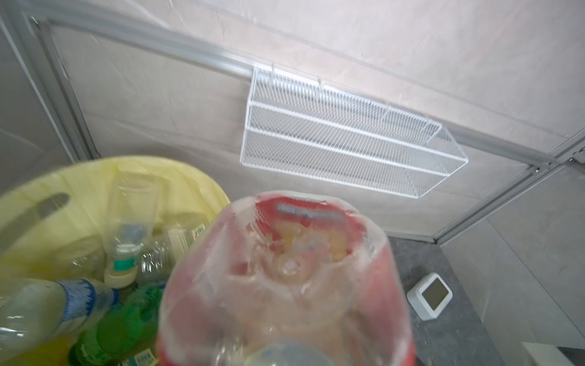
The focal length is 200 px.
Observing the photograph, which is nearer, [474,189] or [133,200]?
[133,200]

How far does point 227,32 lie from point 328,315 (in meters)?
0.406

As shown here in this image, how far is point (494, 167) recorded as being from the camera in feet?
2.027

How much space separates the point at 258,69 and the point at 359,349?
1.292 feet

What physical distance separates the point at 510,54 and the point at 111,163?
73.5 centimetres

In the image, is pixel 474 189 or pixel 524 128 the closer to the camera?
pixel 524 128

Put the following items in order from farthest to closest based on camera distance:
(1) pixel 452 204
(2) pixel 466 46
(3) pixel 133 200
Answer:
(1) pixel 452 204 > (2) pixel 466 46 > (3) pixel 133 200

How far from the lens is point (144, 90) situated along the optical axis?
40.6 centimetres

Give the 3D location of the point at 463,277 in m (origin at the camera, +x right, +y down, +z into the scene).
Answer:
(0.645, 0.365, 0.769)

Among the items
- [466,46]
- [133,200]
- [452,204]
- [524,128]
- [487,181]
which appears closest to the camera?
[133,200]

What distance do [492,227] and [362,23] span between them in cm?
79.8

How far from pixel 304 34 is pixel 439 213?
0.757m

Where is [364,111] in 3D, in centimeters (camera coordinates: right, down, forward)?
(15.3, -12.3, 43.2)

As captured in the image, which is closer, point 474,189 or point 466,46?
point 466,46

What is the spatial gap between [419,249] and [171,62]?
938 mm

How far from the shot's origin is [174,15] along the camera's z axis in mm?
332

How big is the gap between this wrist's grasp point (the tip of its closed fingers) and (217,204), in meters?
0.256

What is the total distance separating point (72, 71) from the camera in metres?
0.378

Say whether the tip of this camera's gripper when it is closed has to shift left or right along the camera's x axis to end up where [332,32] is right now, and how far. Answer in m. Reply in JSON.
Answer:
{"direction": "right", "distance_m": 0.072}

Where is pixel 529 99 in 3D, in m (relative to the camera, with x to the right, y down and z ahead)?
(0.547, -0.160, 0.472)

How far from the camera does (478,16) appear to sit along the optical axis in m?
0.359

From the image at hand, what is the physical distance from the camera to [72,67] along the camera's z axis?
374 mm

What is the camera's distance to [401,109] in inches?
18.29

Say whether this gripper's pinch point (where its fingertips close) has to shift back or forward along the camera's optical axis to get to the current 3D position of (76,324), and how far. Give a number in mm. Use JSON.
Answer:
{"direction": "forward", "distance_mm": 147}

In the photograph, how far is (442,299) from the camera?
608mm

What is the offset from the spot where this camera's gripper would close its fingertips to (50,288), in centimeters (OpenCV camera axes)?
(-25.6, 6.3, 12.3)

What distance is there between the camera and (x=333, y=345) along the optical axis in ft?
0.229
